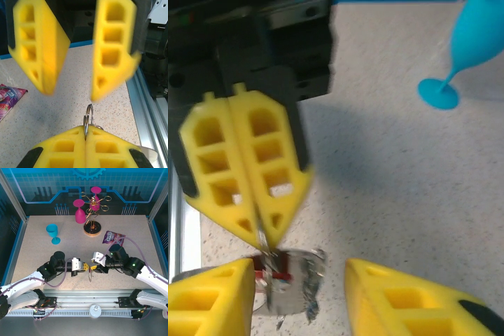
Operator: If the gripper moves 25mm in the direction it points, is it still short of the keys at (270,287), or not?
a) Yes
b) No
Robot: b
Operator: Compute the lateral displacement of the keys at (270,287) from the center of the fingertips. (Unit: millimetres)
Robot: Left by 12mm
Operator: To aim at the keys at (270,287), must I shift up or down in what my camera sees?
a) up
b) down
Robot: b
